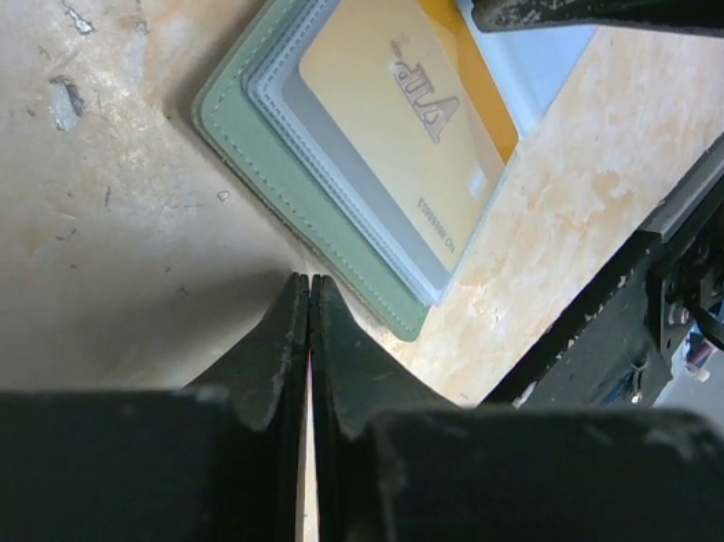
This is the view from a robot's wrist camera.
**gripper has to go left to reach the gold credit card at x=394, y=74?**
Nope.

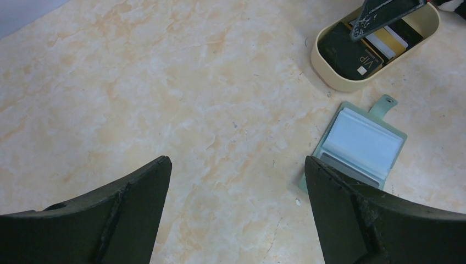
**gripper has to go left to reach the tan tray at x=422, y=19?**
Nope.

